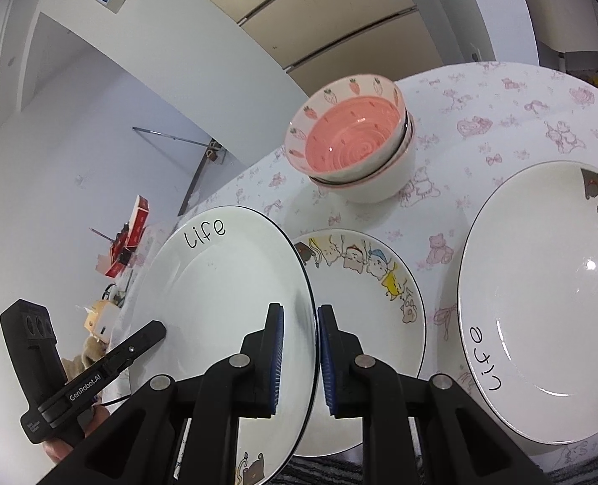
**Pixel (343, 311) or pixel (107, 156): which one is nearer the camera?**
Pixel (343, 311)

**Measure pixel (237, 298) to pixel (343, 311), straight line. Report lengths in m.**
0.096 metres

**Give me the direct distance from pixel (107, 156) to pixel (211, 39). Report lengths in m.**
1.868 metres

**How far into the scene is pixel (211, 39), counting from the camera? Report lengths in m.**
1.028 metres

